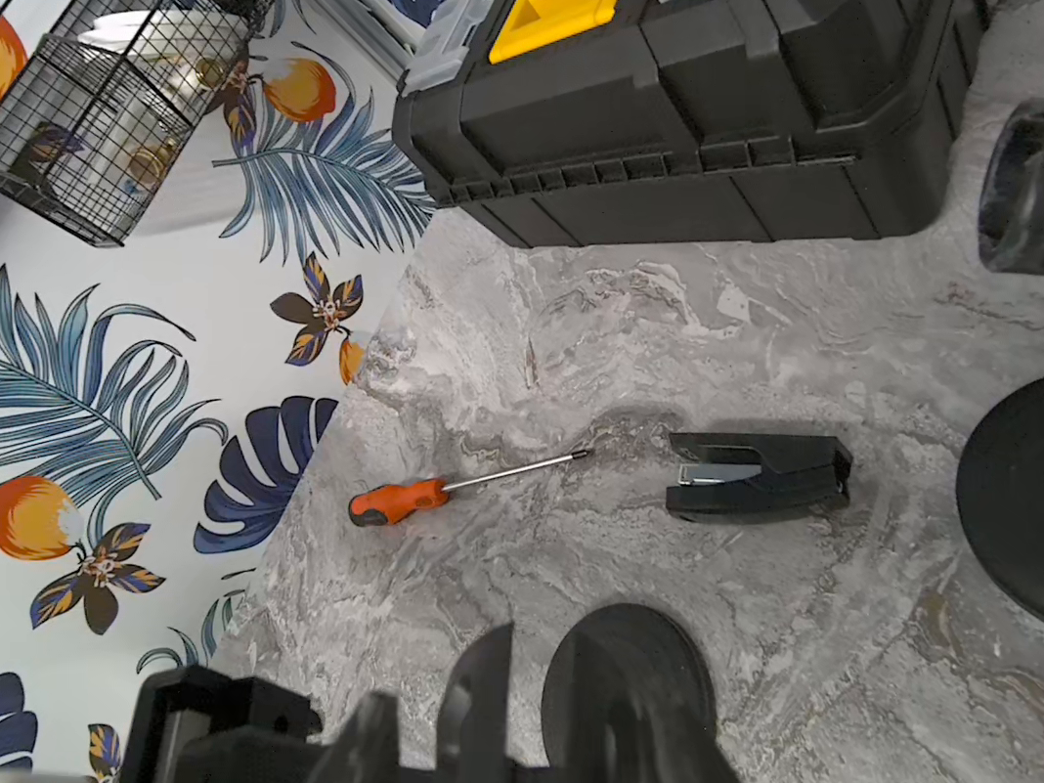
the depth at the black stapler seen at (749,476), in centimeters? About 37.3 centimeters.
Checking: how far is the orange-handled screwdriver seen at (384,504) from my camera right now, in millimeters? The camera is 588 millimeters from the orange-handled screwdriver seen at (384,504).
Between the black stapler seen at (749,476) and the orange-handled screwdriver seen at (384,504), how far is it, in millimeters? That's roughly 338 millimeters.
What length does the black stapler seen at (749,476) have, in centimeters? I'd say 10.3 centimeters.
